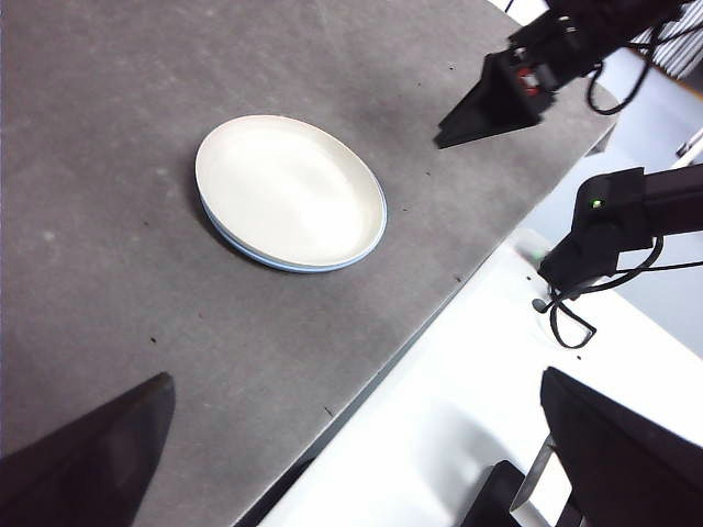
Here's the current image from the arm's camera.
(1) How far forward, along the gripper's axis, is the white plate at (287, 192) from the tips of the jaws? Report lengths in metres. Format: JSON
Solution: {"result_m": 0.43}
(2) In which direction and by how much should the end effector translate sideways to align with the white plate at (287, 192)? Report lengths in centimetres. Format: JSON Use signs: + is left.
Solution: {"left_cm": 8}
